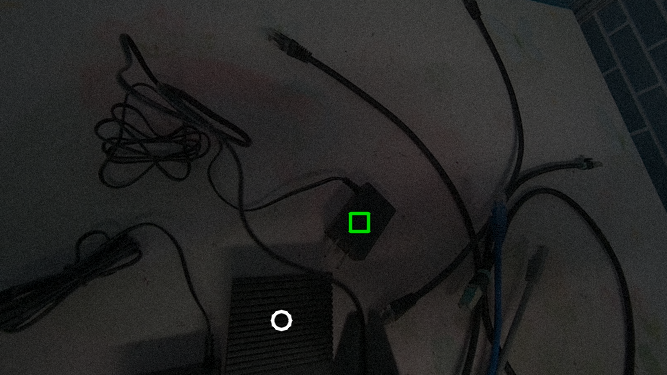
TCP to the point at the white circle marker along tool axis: 0.058 metres
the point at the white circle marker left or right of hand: left
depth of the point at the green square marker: 0.223 metres
